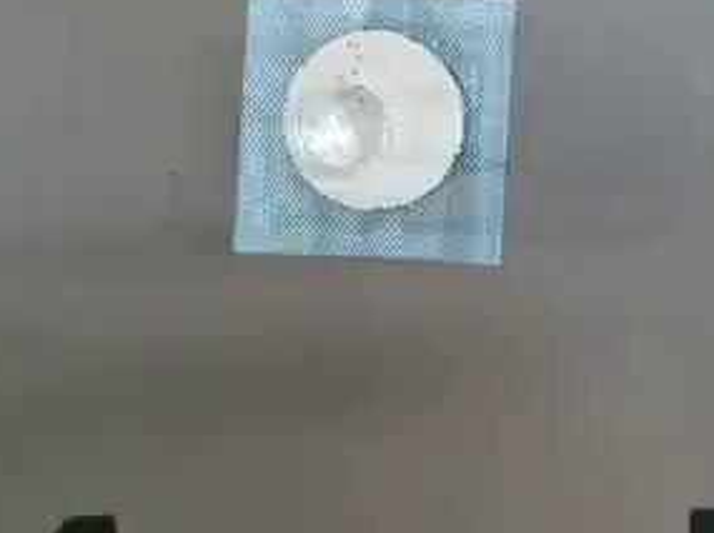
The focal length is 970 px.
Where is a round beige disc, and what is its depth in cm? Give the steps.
Pixel: (372, 123)
Opposite edges: (284, 120), (462, 120)
Size in pixels = 462 - 284 = 178 px
True size ≈ 8.2 cm
Depth = focal length * true size / size in pixels = 970 * 8.2 / 178 = 44.7 cm
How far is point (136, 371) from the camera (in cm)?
59.7
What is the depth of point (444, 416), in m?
0.591
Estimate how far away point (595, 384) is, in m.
0.585
